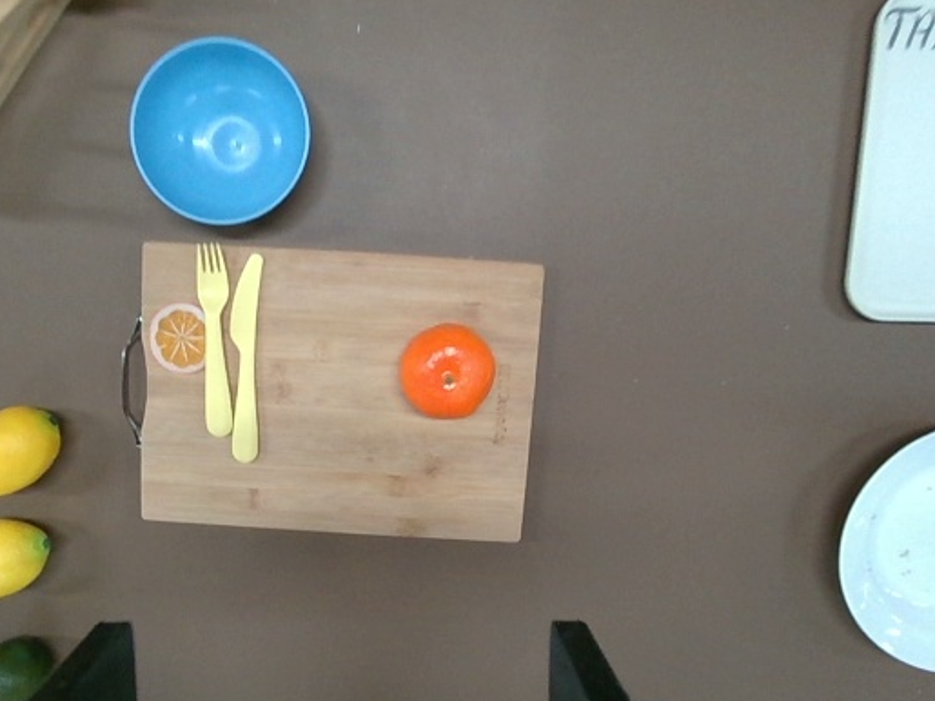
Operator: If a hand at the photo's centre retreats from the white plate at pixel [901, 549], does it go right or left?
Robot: left
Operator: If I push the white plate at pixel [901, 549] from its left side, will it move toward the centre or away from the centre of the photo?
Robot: away from the centre
